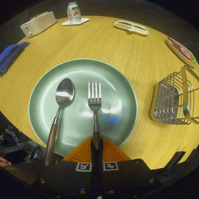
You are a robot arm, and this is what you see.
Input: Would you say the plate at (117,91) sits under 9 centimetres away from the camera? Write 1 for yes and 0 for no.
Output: 0
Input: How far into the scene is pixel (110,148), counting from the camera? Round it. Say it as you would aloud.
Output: Ten centimetres.
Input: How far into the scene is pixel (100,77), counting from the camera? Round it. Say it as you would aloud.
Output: Eighteen centimetres.
